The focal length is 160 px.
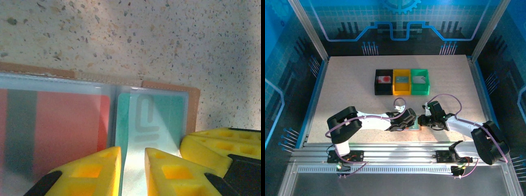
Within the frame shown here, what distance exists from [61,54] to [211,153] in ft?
0.34

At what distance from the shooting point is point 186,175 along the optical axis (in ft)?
0.22

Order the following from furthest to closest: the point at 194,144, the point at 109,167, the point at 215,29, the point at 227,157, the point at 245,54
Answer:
1. the point at 245,54
2. the point at 215,29
3. the point at 194,144
4. the point at 227,157
5. the point at 109,167

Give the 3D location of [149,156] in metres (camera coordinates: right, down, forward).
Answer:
(0.009, 0.029, 0.078)

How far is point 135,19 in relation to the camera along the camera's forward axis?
0.10 metres

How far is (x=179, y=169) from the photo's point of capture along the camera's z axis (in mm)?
70

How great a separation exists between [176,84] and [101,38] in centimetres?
6.7

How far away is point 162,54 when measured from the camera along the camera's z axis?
0.12 m

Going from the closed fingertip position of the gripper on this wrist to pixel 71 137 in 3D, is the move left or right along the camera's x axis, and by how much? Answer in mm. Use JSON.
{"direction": "left", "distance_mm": 32}

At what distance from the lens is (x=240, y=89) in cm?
17.1

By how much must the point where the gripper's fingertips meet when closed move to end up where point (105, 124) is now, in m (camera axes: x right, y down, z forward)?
(-0.015, -0.019, -0.002)

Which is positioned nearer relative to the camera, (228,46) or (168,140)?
(168,140)

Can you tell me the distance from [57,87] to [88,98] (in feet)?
0.05

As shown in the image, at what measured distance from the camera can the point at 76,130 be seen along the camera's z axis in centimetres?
8.3

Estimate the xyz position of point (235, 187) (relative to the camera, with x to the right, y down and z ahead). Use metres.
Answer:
(0.057, 0.049, 0.085)

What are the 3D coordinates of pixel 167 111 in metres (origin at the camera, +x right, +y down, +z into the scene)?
(0.027, 0.010, 0.116)

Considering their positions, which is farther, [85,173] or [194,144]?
[194,144]

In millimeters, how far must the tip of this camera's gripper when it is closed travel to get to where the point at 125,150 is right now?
7

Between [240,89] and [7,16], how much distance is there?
0.671 ft

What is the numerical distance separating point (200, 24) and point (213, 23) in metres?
0.02

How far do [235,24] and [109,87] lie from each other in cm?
14.8

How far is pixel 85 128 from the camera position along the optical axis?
0.281ft

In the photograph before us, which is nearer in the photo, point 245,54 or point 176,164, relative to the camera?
point 176,164

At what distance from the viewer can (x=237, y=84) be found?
16.8 centimetres

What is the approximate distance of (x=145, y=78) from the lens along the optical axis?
112 millimetres

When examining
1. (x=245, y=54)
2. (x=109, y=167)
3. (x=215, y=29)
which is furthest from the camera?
(x=245, y=54)

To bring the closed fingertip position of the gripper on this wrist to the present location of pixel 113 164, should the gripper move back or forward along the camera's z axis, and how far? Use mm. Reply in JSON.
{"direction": "back", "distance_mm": 23}
